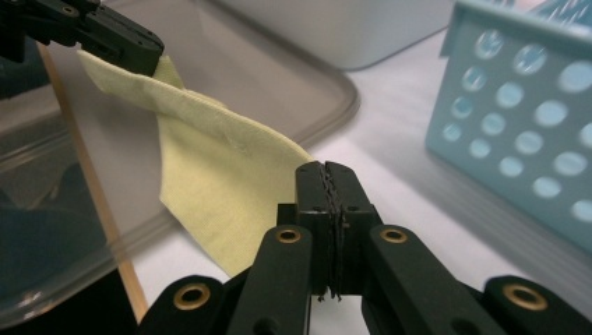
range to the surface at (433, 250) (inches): 5.3
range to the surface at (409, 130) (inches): 7.2
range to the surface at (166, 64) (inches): 7.5
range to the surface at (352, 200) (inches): 3.1
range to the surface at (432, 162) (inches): 6.5
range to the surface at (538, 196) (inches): 5.1
